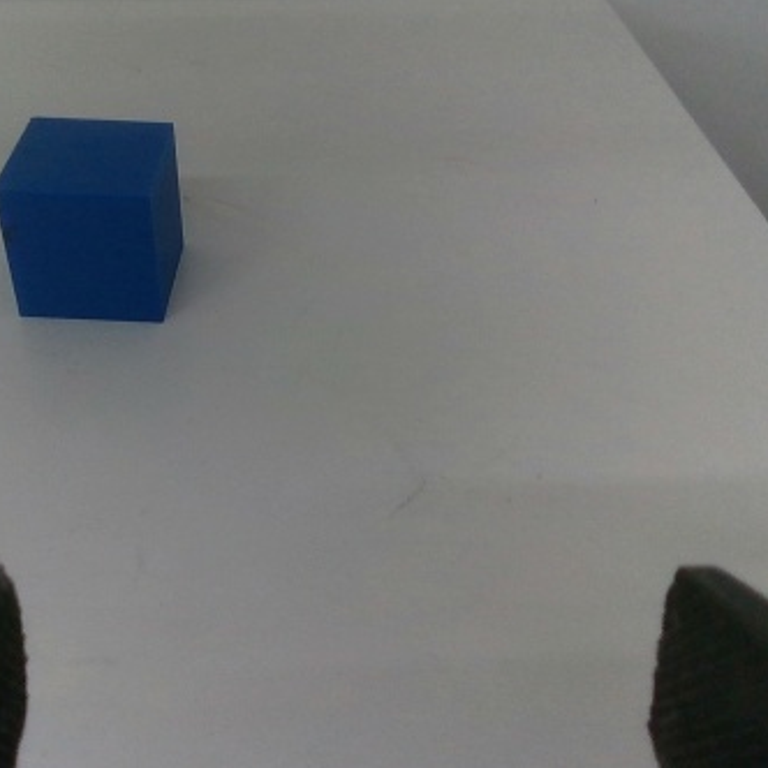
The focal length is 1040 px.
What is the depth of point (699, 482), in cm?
30.7
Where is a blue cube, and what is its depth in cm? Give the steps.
Position in the image: (86, 190)
Edge pixels: (87, 121), (87, 318)
Size in the image = 318 - 121 = 197 px
Actual size ≈ 6.9 cm
Depth = focal length · actual size / size in the image = 1040 · 6.9 / 197 = 36.4 cm
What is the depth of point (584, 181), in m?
0.442
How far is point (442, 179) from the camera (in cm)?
44.5
